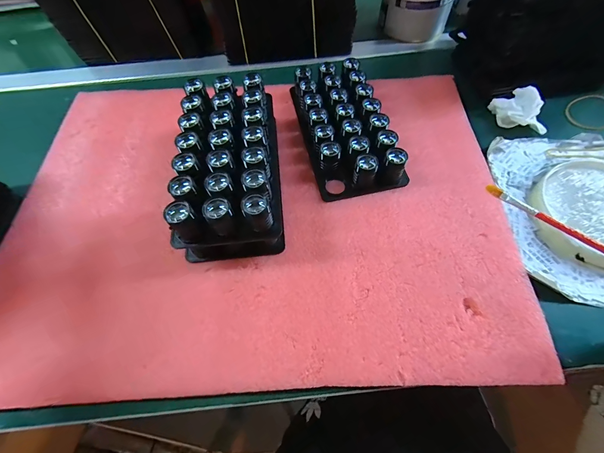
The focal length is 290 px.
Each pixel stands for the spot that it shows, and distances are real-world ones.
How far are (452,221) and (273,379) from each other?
0.229 meters

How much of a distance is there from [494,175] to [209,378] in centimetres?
36.0

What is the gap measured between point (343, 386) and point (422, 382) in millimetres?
63

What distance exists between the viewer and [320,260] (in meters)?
0.286

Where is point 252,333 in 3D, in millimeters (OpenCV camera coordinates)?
(-44, 94, 256)

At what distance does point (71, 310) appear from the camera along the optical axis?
0.272 metres

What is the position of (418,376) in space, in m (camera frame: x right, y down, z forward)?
(0.094, 0.121, 0.234)

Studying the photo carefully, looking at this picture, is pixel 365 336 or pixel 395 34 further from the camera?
pixel 395 34

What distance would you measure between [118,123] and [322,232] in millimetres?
312

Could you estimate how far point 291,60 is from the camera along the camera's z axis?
1.475ft

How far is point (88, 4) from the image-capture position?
0.390m

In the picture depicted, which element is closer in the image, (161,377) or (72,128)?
(161,377)

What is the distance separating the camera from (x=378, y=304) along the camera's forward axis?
0.263m

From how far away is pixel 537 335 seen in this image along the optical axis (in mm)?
243

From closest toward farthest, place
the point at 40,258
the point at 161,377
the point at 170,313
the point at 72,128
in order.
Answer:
the point at 161,377 < the point at 170,313 < the point at 40,258 < the point at 72,128

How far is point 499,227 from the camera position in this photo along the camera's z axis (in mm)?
291

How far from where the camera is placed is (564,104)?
0.383 m

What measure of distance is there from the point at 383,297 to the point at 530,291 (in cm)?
13.1

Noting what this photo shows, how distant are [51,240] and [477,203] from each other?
1.488 ft

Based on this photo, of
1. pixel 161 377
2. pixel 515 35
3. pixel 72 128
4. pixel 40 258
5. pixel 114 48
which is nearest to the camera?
pixel 161 377

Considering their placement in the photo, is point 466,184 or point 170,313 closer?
point 170,313

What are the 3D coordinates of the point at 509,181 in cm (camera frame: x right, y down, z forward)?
(23.2, -5.0, 32.5)

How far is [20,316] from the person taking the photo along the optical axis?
271 mm
